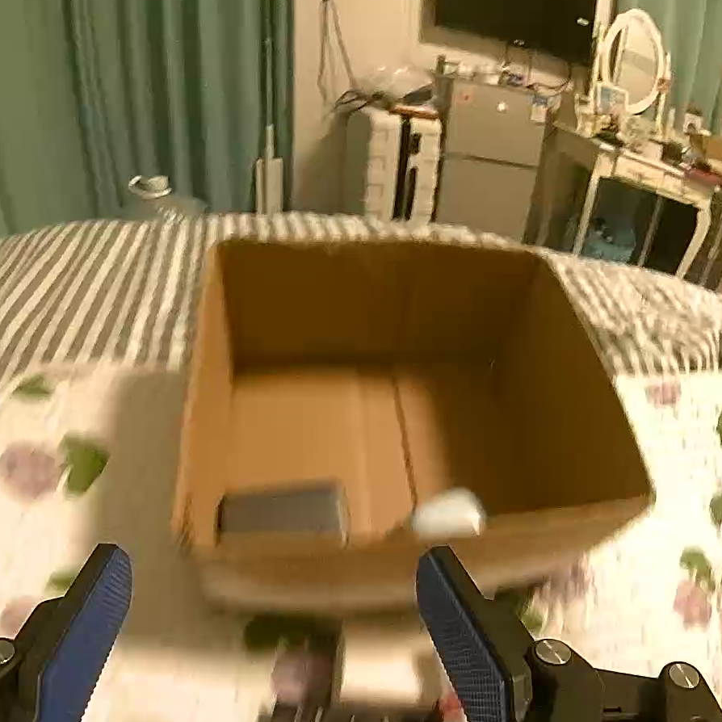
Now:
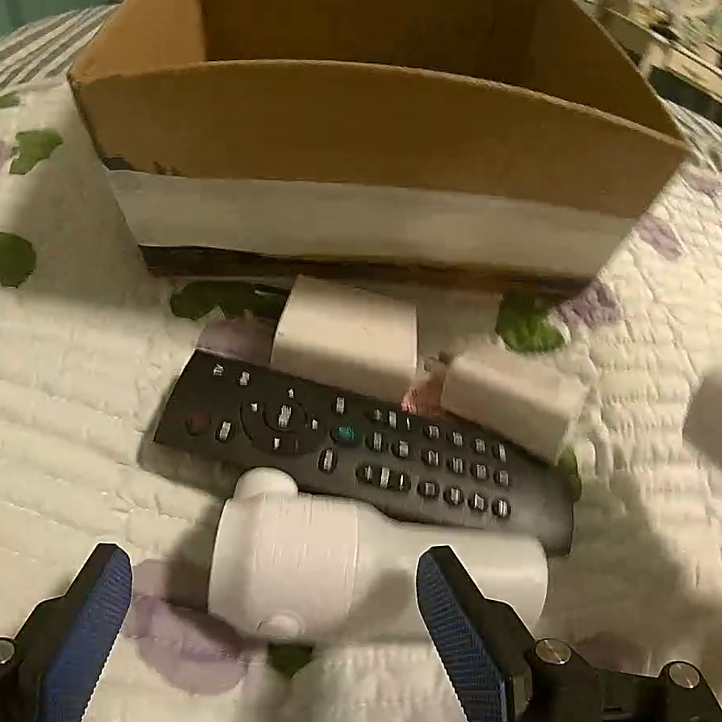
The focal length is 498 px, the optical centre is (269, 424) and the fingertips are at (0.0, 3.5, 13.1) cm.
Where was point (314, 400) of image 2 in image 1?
out of view
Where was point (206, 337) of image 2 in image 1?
[280, 678]
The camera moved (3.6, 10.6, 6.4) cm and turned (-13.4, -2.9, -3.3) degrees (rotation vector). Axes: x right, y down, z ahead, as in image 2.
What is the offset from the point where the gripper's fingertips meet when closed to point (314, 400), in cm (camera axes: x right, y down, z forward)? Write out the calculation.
Same point in image 1: out of view, so can't triangulate
Depth ~ 16.7 cm
Right of the camera = (x - centre x) * depth / focal length = (314 - 269) * 16.7 / 498 = 1.5 cm
Down from the camera = (y - centre y) * depth / focal length = (400 - 424) * 16.7 / 498 = -0.8 cm
From the fingertips = (right, down, depth) - fingertips = (1.5, -0.8, 16.7) - (0.0, 3.5, 13.1) = (1.5, -4.3, 3.6) cm
Would closing now pinch that exact spot? no
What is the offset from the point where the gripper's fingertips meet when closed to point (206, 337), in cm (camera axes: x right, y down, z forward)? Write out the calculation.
Same point in image 1: (280, 678)
Lens distortion: too large to triangulate
Depth ~ 19.9 cm
Right of the camera = (x - centre x) * depth / focal length = (206 - 269) * 19.9 / 498 = -2.5 cm
Down from the camera = (y - centre y) * depth / focal length = (337 - 424) * 19.9 / 498 = -3.5 cm
From the fingertips = (right, down, depth) - fingertips = (-2.5, -3.5, 19.9) - (0.0, 3.5, 13.1) = (-2.5, -7.0, 6.8) cm
Would closing now pinch that exact spot? no
